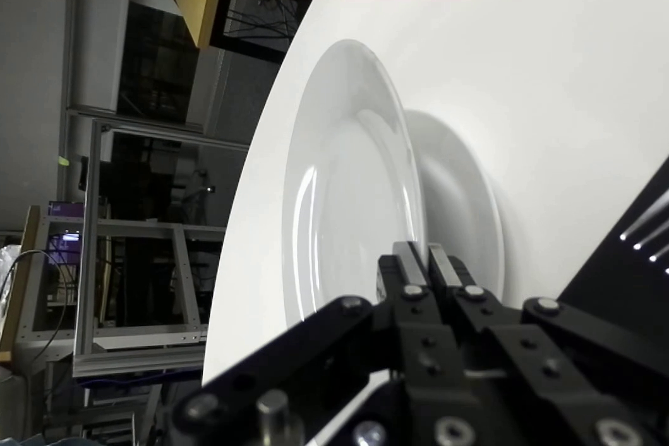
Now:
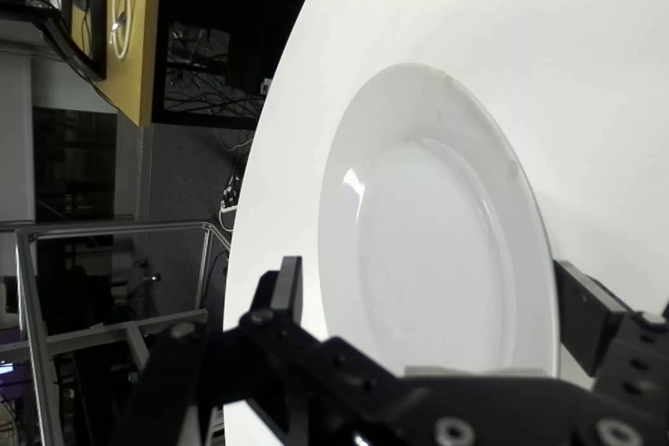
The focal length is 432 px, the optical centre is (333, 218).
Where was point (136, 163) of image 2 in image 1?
[214, 76]
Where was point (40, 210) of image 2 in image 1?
[121, 103]
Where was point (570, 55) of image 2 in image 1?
[510, 80]
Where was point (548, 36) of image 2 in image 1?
[500, 55]
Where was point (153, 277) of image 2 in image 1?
[208, 188]
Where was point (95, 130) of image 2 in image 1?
[185, 34]
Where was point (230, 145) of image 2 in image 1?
hidden
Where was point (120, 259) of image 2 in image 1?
[184, 164]
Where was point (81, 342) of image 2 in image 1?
[133, 231]
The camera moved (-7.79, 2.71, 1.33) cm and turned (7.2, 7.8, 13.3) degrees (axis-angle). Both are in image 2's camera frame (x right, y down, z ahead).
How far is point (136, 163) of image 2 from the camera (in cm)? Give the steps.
Same point in image 1: (214, 76)
Lens distortion: small
With the camera's turn undone = (214, 76) rotated by (-7.2, -7.8, -13.3) degrees = (128, 166)
Shift in x = 128 - 136 = -8 px, too small to triangulate
Estimated depth: about 374.6 cm
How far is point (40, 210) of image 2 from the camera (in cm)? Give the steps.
Same point in image 1: (121, 103)
Lens distortion: small
With the camera's turn undone = (121, 103) rotated by (-7.2, -7.8, -13.3) degrees = (31, 214)
Shift in x = 31 - 40 = -9 px, too small to triangulate
Estimated depth: about 350.1 cm
